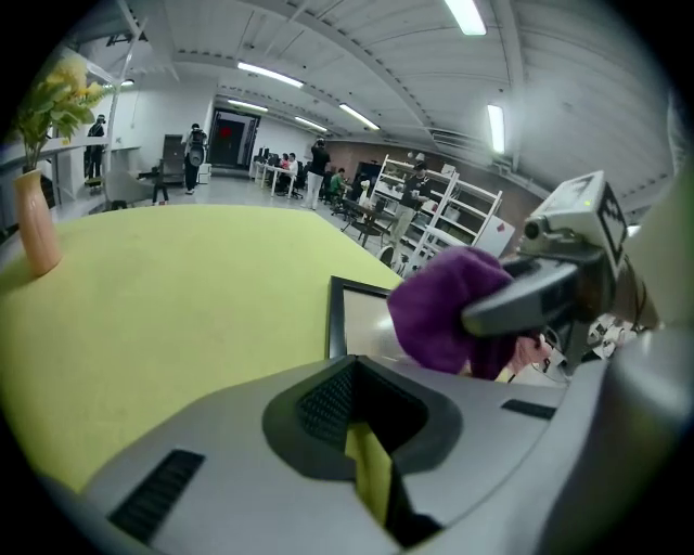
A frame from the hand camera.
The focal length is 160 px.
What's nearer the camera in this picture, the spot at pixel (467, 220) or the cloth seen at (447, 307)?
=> The cloth seen at (447, 307) is the nearer one.
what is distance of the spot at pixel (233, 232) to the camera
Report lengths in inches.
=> Around 9.5 inches.
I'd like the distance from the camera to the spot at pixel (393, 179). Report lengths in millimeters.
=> Roughly 3933 millimeters from the viewpoint.
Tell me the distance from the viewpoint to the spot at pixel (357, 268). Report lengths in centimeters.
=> It's about 28.5 centimeters away.
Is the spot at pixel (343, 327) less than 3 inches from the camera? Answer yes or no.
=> No.
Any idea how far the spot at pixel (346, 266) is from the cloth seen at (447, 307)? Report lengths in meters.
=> Around 0.187 meters, point to point.
